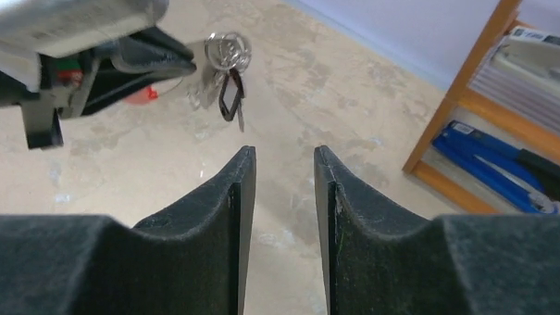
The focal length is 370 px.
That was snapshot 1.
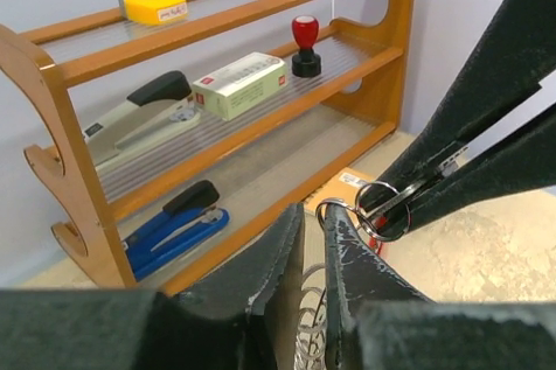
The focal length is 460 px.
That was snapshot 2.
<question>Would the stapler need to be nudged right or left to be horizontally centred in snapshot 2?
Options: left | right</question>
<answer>right</answer>
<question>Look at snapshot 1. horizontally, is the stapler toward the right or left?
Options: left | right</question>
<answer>right</answer>
